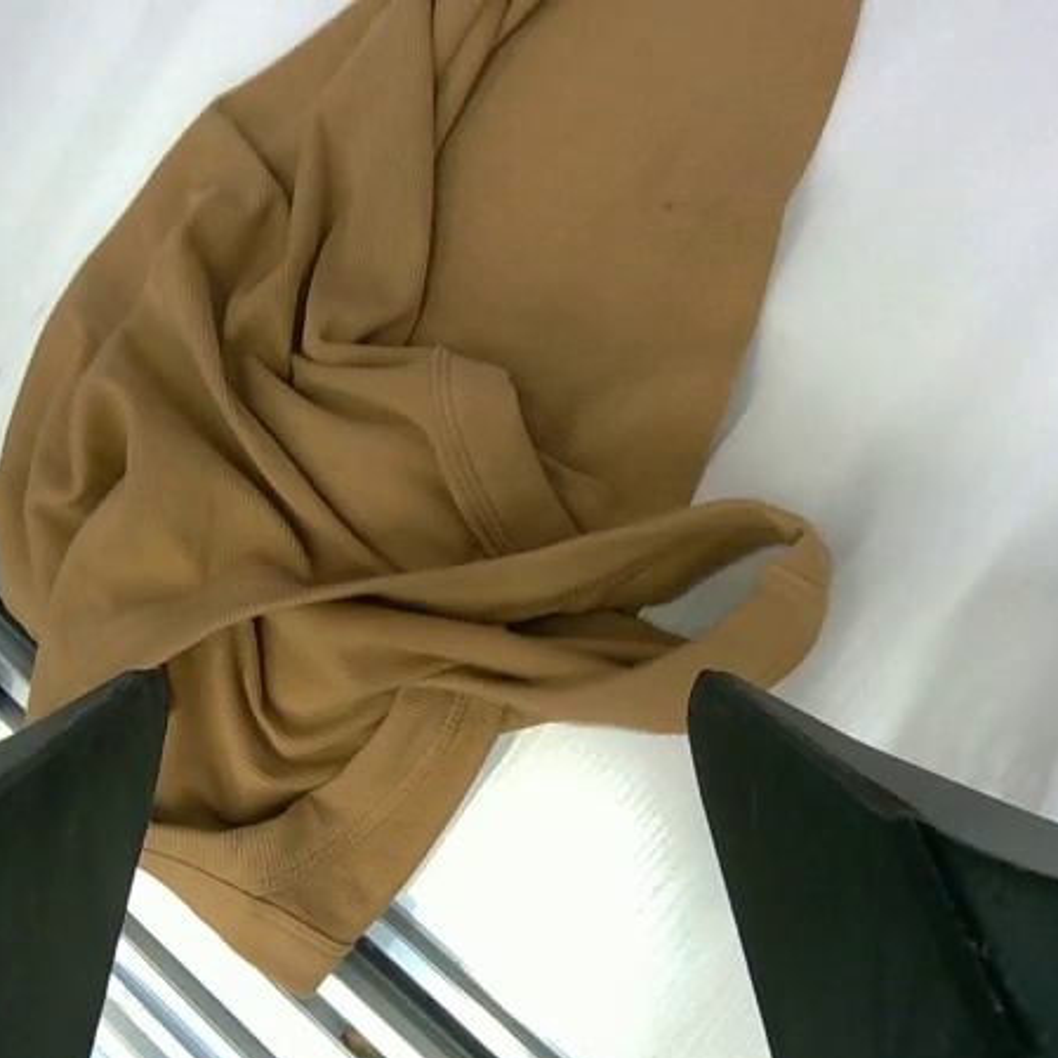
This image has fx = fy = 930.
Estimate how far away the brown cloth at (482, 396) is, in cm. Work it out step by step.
Actual size ≈ 29.2 cm
Edge pixels: (33, 698), (790, 190)
Size in pixels = √((790 − 33)² + (698 − 190)²) = 912 px
Distance from the camera = focal length × actual size / size in pixels = 930 × 29.2 / 912 = 29.8 cm
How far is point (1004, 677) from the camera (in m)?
0.268
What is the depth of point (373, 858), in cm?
31.0
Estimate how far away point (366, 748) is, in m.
0.299
